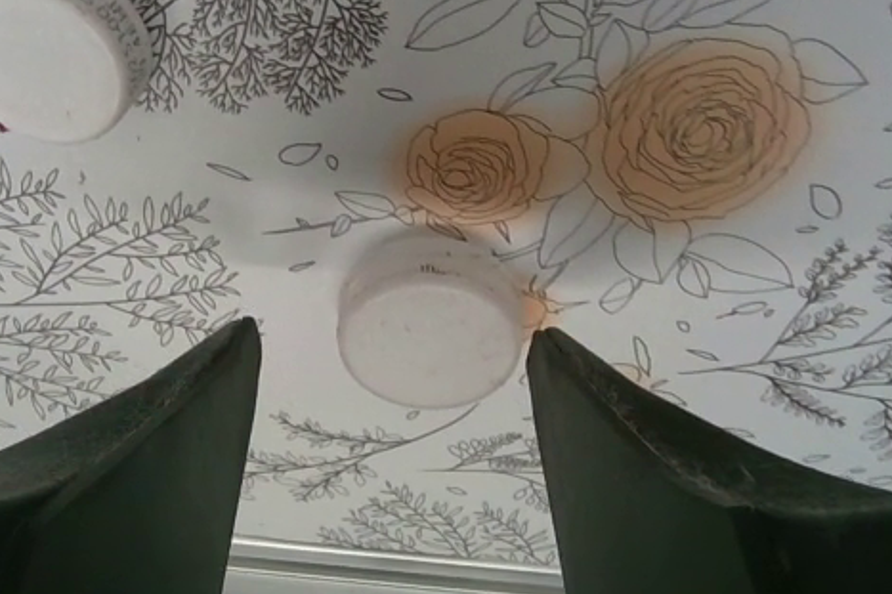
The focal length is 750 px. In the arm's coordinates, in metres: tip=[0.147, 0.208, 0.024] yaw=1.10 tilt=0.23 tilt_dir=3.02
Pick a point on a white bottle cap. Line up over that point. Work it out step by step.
White bottle cap: at (430, 321)
Spot straight below the gripper: (393, 314)
Error right in the picture ≈ 0.008 m
Error up in the picture ≈ -0.002 m
Picture right, in the arm's axes = (cos(yaw), sin(yaw)) = (cos(1.10), sin(1.10)) = (0.454, 0.891)
Picture up, in the arm's axes = (-sin(yaw), cos(yaw)) = (-0.891, 0.454)
Move = error right * picture right + error up * picture up = 0.008 * (0.454, 0.891) + (-0.002) * (-0.891, 0.454) = (0.005, 0.006) m
Goal = tip + move = (0.147, 0.208) + (0.005, 0.006) = (0.152, 0.214) m
Length of the move = sqrt(0.005^2 + 0.006^2) = 0.008 m
Already lined up (within 0.02 m)? 0.008 < 0.02, so yes
